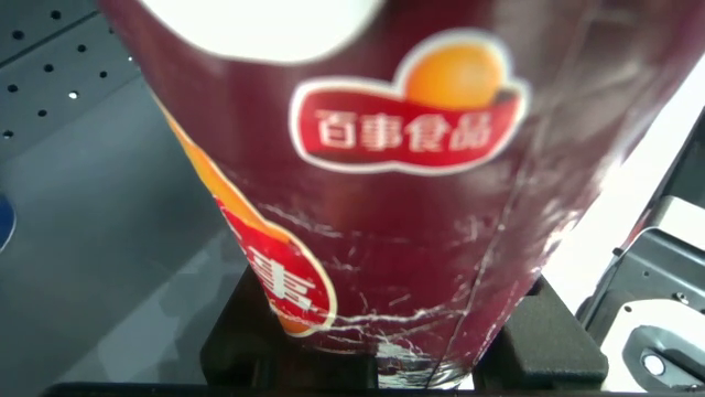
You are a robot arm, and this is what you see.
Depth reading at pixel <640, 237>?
39.5 cm
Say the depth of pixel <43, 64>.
23.8 cm
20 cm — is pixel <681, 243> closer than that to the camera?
Nope
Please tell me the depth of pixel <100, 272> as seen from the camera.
23.2 cm
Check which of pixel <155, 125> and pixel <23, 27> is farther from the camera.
Pixel <155, 125>
